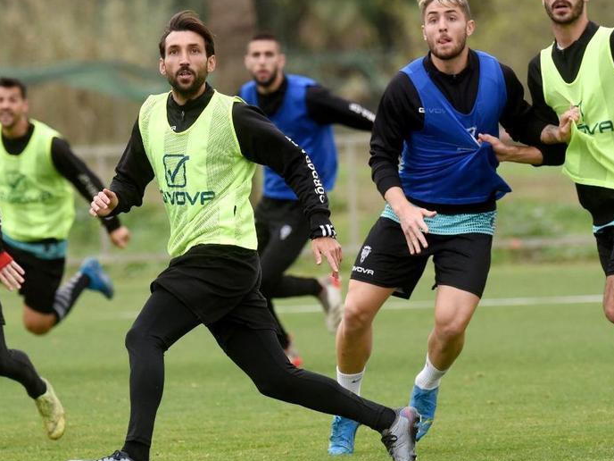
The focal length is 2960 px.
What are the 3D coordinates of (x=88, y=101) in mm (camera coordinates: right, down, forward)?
(-3998, -2363, 54243)

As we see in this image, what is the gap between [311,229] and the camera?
520 inches

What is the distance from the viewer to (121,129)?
5351 cm

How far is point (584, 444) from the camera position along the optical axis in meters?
15.0

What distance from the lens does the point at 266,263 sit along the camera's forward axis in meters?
22.5

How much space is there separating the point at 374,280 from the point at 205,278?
1.97m

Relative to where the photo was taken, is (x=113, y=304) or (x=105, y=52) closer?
(x=113, y=304)

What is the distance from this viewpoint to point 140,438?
1265 cm

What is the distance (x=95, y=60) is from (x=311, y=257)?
54.4 ft

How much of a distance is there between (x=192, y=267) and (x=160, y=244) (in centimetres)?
3042

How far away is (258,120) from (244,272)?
0.70 metres

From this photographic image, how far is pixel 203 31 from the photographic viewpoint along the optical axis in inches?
533

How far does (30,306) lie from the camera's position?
2415 cm

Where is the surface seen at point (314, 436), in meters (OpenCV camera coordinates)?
(0.04, 1.15, 16.51)

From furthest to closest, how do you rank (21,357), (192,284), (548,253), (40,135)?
1. (548,253)
2. (40,135)
3. (21,357)
4. (192,284)

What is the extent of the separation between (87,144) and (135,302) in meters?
18.6

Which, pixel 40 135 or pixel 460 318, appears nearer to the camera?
pixel 460 318

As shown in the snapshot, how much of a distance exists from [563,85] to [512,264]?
2703 centimetres

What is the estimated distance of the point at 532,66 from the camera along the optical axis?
51.0 feet

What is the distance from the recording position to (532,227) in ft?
138

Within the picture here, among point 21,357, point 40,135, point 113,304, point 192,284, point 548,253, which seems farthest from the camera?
point 548,253

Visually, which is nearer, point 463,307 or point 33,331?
point 463,307

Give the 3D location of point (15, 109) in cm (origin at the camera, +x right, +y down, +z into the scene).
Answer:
(-223, -93, 2267)
